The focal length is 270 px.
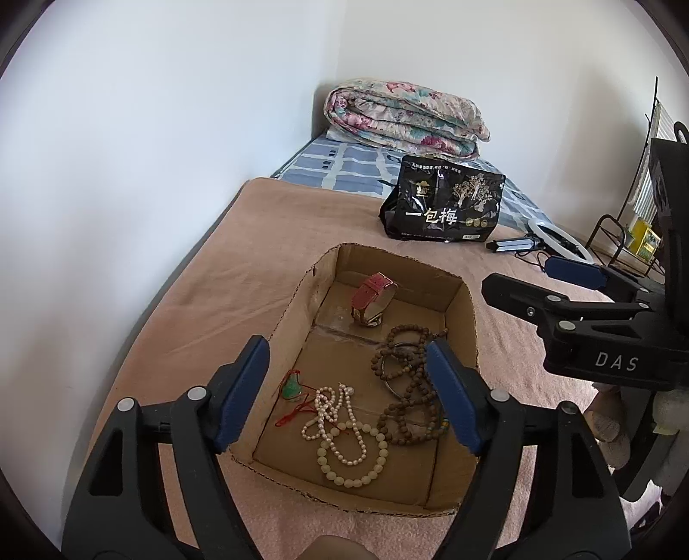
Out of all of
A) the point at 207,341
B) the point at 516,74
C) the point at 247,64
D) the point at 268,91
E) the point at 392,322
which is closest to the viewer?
the point at 207,341

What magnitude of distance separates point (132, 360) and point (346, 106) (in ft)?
3.60

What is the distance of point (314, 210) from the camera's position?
1.618ft

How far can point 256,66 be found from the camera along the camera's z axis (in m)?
0.40

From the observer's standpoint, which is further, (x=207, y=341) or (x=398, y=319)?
(x=398, y=319)

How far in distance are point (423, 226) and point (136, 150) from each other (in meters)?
0.45

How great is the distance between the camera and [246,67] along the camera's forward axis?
36.7cm

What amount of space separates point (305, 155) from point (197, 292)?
0.69m

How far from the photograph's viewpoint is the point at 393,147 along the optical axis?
104.6 cm

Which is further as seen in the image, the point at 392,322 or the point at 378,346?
the point at 392,322

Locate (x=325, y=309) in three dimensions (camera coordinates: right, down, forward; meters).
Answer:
(-0.023, 0.044, 0.302)

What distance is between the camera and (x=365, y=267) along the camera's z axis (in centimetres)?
32.7

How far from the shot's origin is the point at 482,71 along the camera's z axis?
1076 millimetres

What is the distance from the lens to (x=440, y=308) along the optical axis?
326 mm

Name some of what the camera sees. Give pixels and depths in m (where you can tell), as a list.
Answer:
- white pearl strand [331,410]
- open cardboard box [467,310]: 0.267 m
- cream bead bracelet [353,468]
- pink-strapped watch [372,302]

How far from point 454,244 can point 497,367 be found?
27.4cm

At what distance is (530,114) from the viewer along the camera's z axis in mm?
1168

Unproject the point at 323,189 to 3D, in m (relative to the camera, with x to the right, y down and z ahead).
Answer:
(-0.049, -0.181, 0.564)
